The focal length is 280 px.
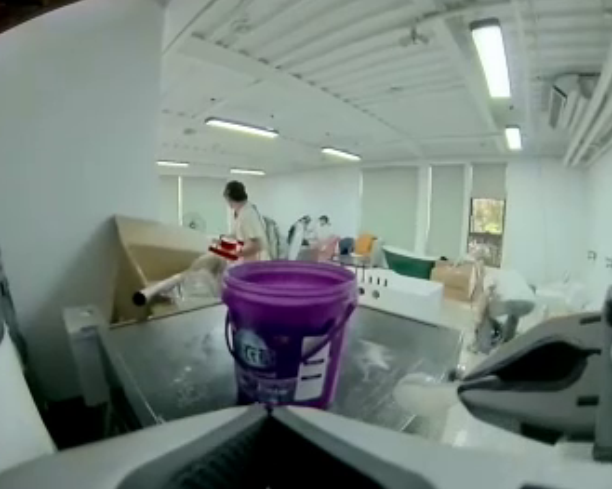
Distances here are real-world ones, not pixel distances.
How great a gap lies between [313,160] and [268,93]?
282.6cm

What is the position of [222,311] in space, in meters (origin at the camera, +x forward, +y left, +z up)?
(0.642, 0.201, -0.162)

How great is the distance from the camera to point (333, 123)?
433.5cm

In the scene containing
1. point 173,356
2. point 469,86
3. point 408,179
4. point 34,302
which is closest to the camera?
point 173,356

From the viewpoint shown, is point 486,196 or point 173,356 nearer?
point 173,356

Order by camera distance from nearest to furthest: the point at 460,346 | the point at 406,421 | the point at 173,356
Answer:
1. the point at 406,421
2. the point at 173,356
3. the point at 460,346

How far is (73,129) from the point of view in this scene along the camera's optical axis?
3.323 ft

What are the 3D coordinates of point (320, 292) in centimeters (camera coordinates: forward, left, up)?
(27.3, -1.5, -4.7)

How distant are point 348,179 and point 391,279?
3.221 m

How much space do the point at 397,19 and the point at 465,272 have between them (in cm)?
379.7

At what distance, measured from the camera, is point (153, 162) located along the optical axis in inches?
54.57

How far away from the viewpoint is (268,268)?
1.344ft

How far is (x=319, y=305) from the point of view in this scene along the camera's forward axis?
27.3 cm

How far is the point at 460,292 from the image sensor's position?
14.393ft

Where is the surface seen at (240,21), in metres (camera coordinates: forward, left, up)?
(1.842, 0.449, 1.741)

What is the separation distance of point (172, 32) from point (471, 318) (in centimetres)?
453.6

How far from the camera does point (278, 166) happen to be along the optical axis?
19.987 ft

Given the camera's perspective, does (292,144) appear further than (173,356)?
Yes

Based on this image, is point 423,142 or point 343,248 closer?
point 423,142

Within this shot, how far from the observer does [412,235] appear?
5.744m

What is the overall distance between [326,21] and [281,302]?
2.430 meters

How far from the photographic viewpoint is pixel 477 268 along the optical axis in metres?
4.361

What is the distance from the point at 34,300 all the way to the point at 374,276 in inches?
123.40
